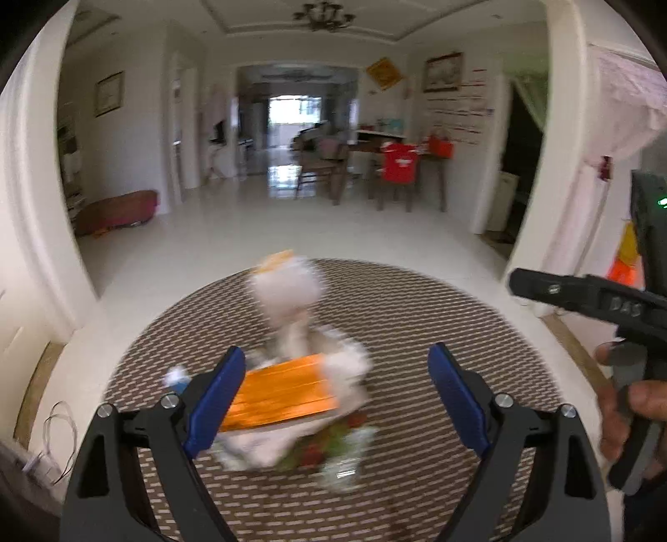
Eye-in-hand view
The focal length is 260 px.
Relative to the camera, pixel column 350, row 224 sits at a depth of 295 centimeters.
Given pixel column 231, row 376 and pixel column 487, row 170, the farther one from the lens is pixel column 487, row 170.
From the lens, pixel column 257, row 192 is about 381 centimeters away.
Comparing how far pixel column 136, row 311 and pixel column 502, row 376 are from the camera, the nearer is pixel column 502, row 376.
